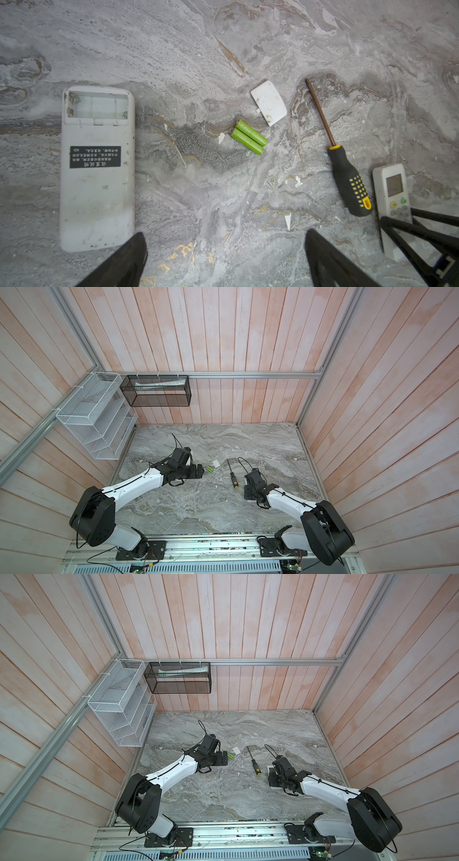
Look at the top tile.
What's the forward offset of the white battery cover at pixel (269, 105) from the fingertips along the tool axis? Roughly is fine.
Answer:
0.14 metres.
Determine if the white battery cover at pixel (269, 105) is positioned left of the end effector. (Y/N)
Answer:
N.
